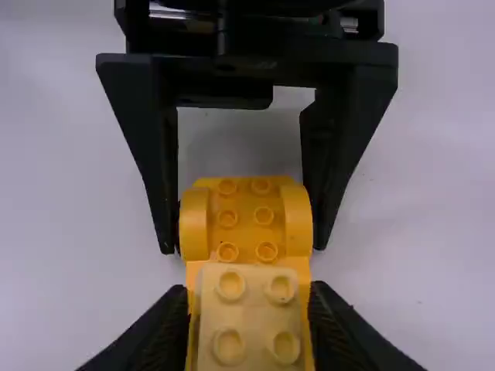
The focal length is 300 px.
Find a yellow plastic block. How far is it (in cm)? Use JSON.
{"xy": [246, 328], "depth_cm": 9.0}
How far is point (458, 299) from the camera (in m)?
0.14
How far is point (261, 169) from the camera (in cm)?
17.7
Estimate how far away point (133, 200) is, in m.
0.17
